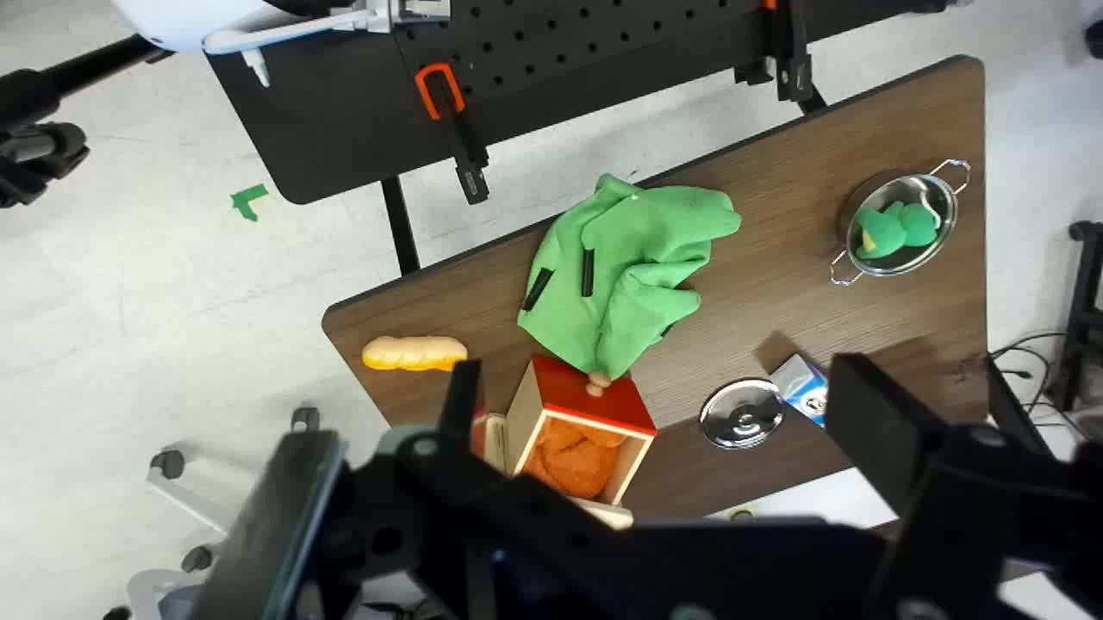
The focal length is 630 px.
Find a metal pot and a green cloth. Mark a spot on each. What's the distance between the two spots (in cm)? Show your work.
Metal pot: pixel (913, 188), depth ≈ 57.1 cm
Green cloth: pixel (649, 229), depth ≈ 55.0 cm
Offset in the image plane ≈ 24.5 cm
Depth offset = 57.1 - 55.0 = 2.1 cm
Straight-line distance = √(offset in the image plane² + depth offset²) = √(24.5² + 2.1²) = 24.6 cm
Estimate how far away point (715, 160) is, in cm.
55.4
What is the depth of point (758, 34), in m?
0.51
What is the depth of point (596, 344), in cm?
62.6
